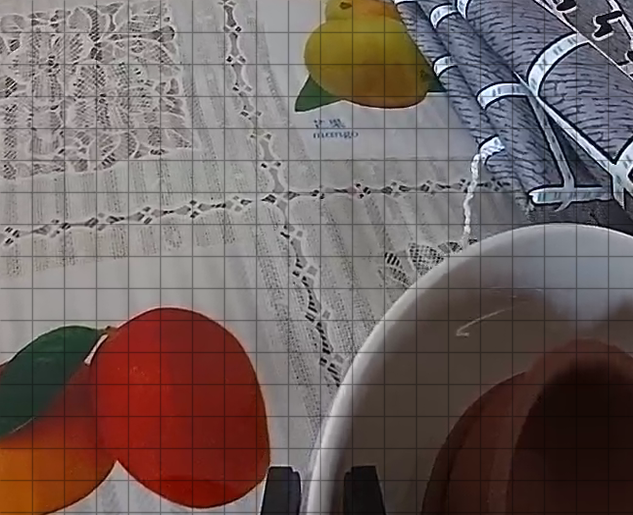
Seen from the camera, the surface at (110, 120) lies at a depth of 19 cm.
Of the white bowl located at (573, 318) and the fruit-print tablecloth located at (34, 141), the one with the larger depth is the fruit-print tablecloth.
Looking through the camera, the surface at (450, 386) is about 12 cm away.
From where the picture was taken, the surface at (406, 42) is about 24 cm away.
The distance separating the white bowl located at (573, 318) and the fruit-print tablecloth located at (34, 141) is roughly 16 cm.
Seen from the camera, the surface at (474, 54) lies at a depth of 21 cm.
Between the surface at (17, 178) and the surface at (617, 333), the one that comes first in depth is the surface at (617, 333).
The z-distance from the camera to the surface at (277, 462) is 14 cm.
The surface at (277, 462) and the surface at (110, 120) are 12 cm apart.
